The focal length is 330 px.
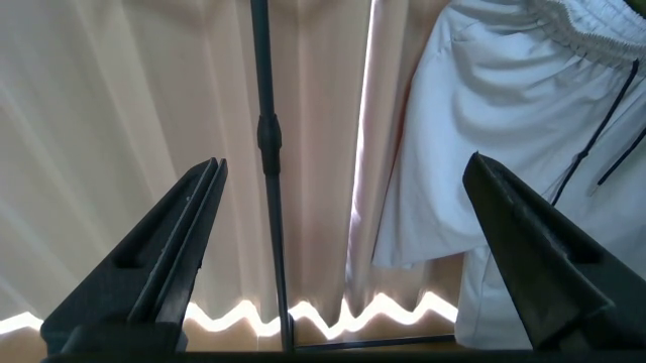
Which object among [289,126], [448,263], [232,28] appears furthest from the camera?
[448,263]

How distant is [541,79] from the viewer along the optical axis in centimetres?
45.1

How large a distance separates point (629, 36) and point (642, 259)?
0.291 m

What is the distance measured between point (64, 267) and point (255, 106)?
0.841 meters

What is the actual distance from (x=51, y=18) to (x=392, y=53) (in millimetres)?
580

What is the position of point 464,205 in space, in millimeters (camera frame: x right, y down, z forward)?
(267, 41, 604)

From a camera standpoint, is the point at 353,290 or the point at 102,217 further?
the point at 353,290

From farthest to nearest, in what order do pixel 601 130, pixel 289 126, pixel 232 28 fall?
1. pixel 289 126
2. pixel 232 28
3. pixel 601 130

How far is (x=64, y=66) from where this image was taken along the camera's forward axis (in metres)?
0.605

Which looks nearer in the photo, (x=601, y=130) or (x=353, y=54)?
(x=601, y=130)

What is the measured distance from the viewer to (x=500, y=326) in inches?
27.28

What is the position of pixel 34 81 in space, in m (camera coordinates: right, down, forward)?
(-0.532, -0.191, 0.613)

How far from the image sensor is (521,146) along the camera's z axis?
1.674ft

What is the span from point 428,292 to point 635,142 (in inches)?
32.44

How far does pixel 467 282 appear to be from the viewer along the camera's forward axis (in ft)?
2.328

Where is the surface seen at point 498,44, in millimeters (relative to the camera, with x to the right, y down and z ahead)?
(261, -202, 476)

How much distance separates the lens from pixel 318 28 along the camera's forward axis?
1.887ft

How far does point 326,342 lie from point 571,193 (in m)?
0.862

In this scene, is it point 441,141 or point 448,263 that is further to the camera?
point 448,263

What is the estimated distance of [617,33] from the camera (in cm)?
38.9

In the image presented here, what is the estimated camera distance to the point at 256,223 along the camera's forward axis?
853mm

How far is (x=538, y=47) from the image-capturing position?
440 millimetres

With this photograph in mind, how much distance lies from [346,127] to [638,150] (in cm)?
43.7
